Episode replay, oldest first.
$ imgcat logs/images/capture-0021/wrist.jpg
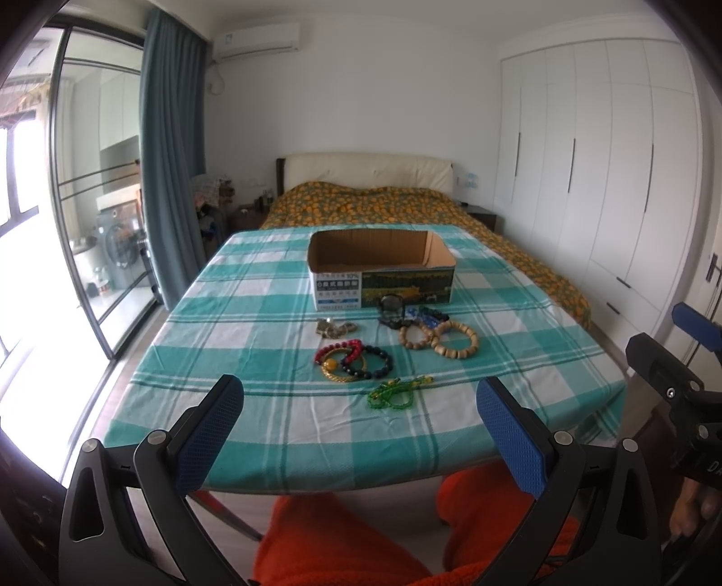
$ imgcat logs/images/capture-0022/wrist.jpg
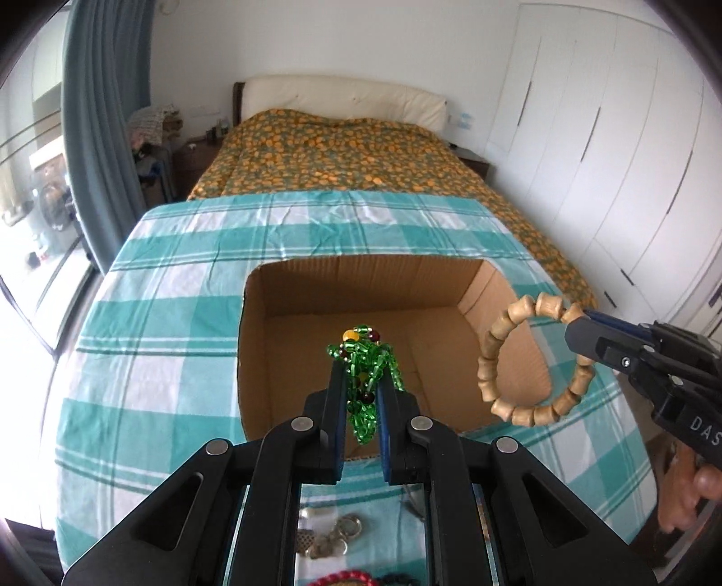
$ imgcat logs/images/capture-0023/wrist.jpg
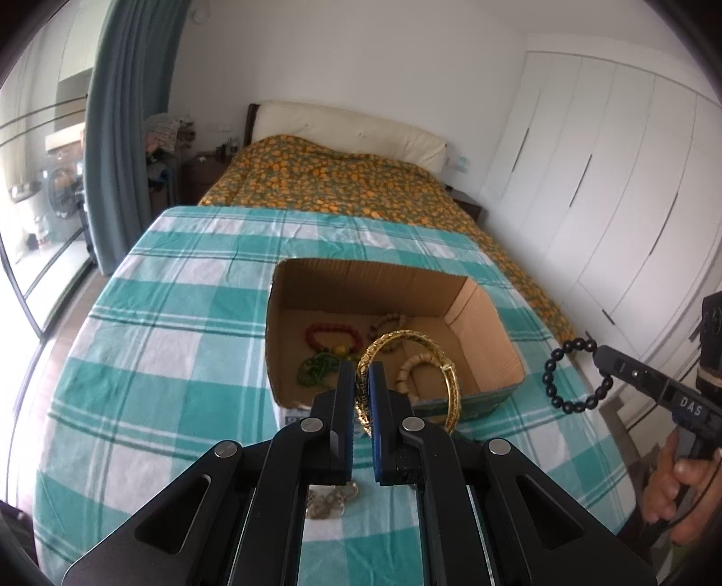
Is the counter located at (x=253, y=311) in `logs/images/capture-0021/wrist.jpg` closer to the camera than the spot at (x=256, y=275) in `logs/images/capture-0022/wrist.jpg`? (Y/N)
N.

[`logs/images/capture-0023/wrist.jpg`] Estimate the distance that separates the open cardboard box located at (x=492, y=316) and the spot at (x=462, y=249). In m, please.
0.414m.

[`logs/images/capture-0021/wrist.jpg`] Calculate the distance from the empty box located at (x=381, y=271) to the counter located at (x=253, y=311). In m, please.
0.260m.

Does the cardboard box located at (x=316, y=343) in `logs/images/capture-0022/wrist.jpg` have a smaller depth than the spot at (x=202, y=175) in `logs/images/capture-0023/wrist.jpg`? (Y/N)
Y.

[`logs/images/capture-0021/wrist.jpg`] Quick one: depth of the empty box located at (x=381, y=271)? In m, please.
0.495m.

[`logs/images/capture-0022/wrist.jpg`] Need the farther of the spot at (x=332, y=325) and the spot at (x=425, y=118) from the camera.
The spot at (x=425, y=118).

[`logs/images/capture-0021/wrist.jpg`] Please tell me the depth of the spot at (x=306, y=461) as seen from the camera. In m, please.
0.265m.

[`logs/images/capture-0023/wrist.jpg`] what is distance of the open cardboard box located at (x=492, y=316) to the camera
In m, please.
0.363m.

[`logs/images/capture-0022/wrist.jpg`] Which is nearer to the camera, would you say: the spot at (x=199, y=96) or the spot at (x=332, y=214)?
The spot at (x=332, y=214).

